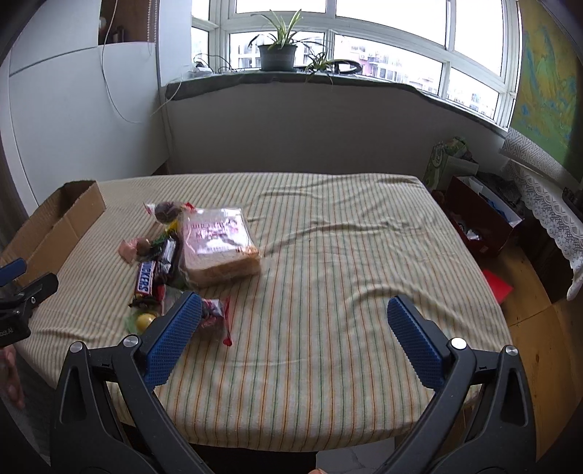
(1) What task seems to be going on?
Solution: The gripper seems to be about to pick up an item from the pile on the table.
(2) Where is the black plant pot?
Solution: On the ledge by the window
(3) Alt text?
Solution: A black gripper reaches over a striped table with a pile of packaged items, in a room with large windows.
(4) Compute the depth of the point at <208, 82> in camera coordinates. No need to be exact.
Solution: 62 centimetres
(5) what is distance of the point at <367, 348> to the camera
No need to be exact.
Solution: 18 centimetres
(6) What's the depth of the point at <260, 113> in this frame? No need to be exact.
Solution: 70 centimetres
